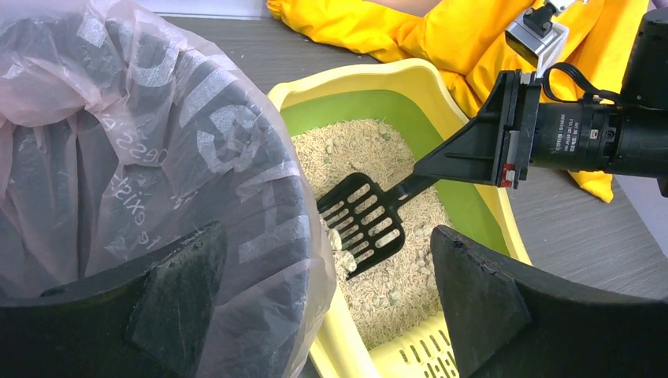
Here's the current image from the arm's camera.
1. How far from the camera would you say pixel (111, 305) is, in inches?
Roughly 2.9 in.
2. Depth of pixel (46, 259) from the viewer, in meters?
Roughly 0.229 m.
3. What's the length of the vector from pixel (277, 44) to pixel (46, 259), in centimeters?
Roughly 43.2 cm.
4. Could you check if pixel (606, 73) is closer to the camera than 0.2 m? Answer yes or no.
No.
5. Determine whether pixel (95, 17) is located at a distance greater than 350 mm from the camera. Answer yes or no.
No.
